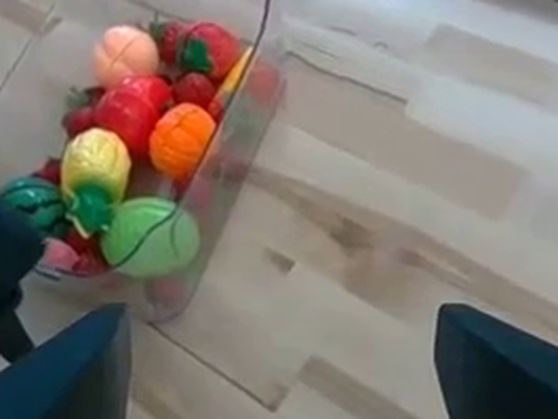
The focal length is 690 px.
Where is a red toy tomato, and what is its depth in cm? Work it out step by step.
Pixel: (125, 112)
Endpoints: (104, 97), (149, 135)
Span in pixels = √((149 − 104)² + (135 − 97)²) = 59 px
True span ≈ 4.3 cm
Distance from the camera = focal length × true span / span in pixels = 690 × 4.3 / 59 = 50.3 cm
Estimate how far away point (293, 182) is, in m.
0.480
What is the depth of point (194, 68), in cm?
50.7
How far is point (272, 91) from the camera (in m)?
0.518
